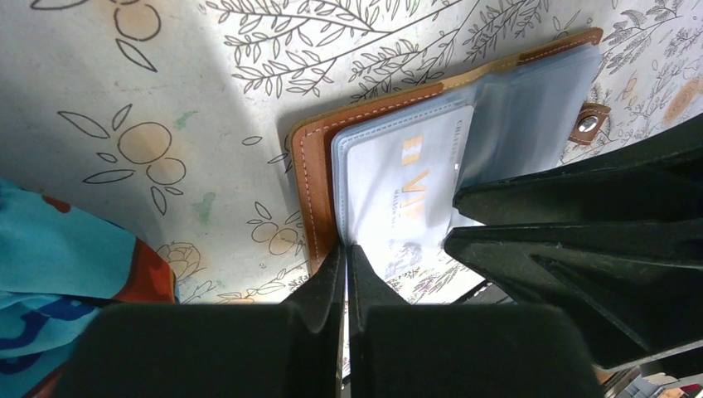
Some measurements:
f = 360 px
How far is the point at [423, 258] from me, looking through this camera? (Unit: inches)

7.5 in

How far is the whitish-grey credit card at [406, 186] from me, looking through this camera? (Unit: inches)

5.6 in

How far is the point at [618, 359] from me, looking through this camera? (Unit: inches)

5.1 in

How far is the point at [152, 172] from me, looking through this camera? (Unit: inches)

3.8 in

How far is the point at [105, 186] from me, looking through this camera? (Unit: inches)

3.7 in

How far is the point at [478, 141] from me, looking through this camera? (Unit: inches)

6.0 in

